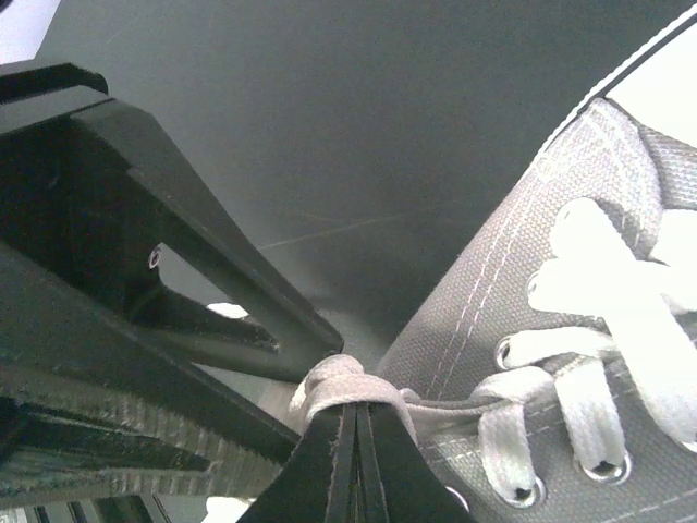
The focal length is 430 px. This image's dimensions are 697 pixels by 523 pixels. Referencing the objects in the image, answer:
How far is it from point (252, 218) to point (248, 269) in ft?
0.376

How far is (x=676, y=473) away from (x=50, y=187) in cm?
13.3

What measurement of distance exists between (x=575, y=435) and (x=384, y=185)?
0.117 m

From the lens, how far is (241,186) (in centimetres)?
21.7

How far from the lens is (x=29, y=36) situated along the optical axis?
448mm

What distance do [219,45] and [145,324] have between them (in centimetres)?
20.2

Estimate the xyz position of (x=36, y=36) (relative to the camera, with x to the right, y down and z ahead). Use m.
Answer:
(-0.329, -0.242, 0.451)

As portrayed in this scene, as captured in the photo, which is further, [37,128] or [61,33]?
[61,33]

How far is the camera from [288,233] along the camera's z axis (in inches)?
7.58

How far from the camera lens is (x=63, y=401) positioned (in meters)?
0.065

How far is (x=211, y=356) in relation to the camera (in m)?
0.118

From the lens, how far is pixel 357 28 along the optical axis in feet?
0.636

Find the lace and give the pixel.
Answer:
[346, 384]

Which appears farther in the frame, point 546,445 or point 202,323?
point 202,323

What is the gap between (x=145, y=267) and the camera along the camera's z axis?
0.118 metres

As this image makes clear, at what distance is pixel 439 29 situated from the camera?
169 millimetres

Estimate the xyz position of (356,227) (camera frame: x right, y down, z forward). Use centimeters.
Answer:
(0.5, -1.4, 17.2)
